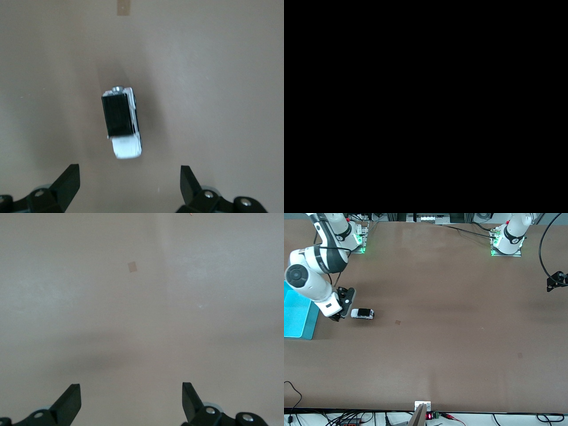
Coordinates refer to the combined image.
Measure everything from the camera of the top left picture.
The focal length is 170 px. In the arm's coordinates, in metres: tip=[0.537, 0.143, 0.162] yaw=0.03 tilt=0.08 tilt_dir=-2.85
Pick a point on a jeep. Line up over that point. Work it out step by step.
Jeep: pixel (122, 128)
Where the gripper would land: (143, 126)
Error right in the image ≈ -0.027 m
Error up in the image ≈ 0.016 m
Image right, in the arm's axes = (cos(yaw), sin(yaw)) = (cos(0.03), sin(0.03)) = (1.000, 0.030)
Image up, in the arm's axes = (-sin(yaw), cos(yaw)) = (-0.030, 1.000)
Move = error right · image right + error up · image up = -0.027 · (1.000, 0.030) + 0.016 · (-0.030, 1.000) = (-0.027, 0.015) m
Goal = tip + move = (0.537, 0.143) + (-0.027, 0.015) = (0.510, 0.158) m
Distance to move = √((-0.027)² + 0.015²) = 0.031 m
Lined up already (within 0.02 m)? 0.031 ≥ 0.02, so no
